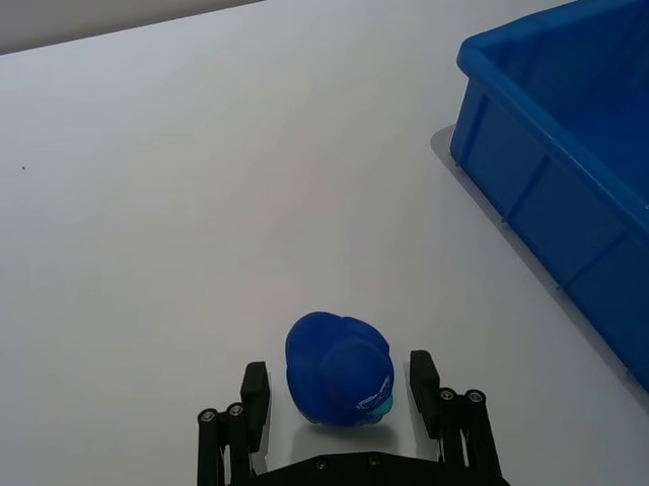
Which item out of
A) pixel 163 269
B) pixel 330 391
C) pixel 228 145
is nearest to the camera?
pixel 330 391

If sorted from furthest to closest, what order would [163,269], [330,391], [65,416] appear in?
[163,269] > [65,416] > [330,391]

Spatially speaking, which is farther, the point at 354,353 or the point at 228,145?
the point at 228,145

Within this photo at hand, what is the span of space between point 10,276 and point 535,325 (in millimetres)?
262

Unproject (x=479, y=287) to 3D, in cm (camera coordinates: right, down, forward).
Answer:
(8.0, 2.6, 20.8)

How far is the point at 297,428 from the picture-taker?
170 mm

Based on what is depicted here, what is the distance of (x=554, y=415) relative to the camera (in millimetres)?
178

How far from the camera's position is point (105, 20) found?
0.332 m

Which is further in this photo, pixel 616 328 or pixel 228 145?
pixel 228 145

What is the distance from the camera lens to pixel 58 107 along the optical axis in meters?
0.256

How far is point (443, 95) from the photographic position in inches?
10.97

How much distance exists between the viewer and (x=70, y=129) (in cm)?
24.8

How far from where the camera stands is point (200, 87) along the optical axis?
27.1 centimetres

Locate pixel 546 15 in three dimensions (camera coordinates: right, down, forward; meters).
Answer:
(0.115, -0.116, 0.206)

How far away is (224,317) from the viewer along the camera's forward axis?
0.190m

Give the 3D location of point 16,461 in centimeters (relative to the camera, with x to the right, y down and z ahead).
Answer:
(-12.1, 8.8, 15.5)

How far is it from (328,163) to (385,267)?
0.076 metres

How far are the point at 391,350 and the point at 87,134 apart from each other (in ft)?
0.729

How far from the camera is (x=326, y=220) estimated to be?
224mm

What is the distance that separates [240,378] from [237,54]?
0.747 feet

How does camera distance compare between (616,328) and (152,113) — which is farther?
(152,113)

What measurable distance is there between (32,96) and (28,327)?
0.165 meters

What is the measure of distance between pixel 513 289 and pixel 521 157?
0.222 ft
